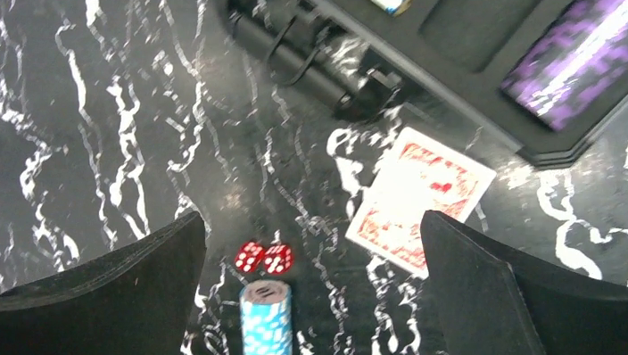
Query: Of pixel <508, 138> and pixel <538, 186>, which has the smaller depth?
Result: Pixel <508, 138> is nearer the lens.
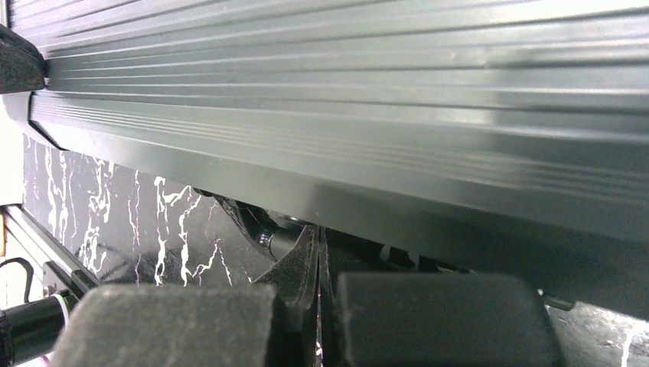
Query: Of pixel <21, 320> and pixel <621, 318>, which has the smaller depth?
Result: Pixel <621, 318> is nearer the lens.
